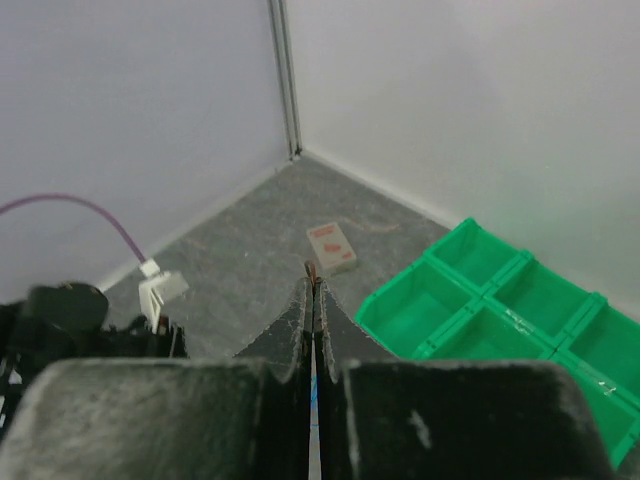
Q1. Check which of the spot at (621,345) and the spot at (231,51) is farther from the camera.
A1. The spot at (231,51).

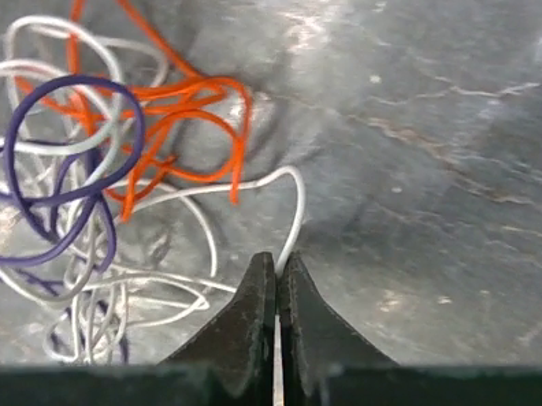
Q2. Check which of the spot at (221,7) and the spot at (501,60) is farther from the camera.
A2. The spot at (221,7).

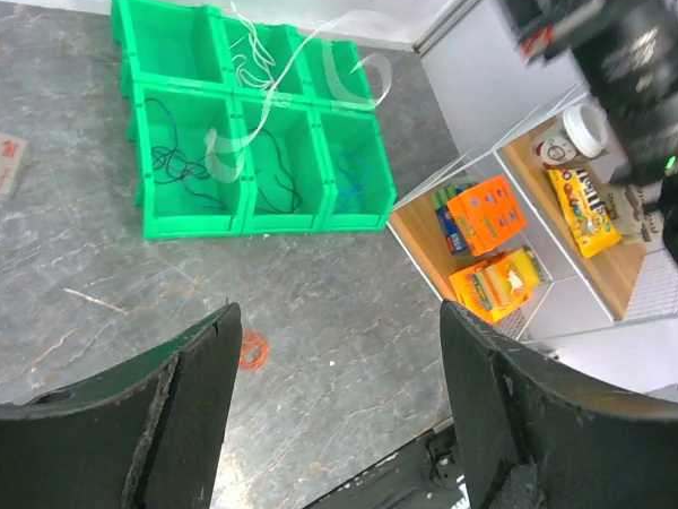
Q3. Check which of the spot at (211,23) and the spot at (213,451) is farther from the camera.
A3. The spot at (211,23).

